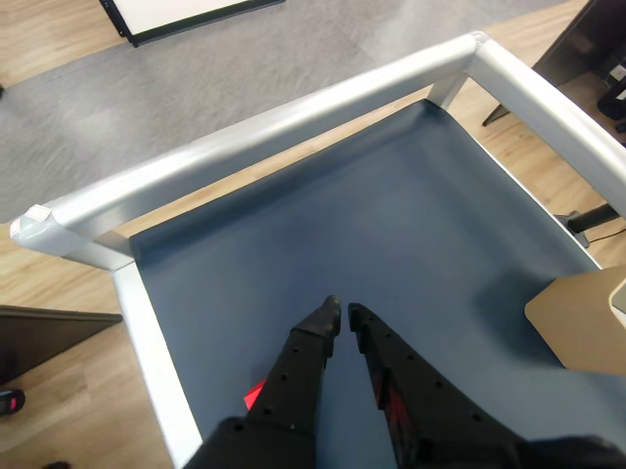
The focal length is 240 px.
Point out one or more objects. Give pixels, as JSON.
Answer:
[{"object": "cube", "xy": [254, 395]}]

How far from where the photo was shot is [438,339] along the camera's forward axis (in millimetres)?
202
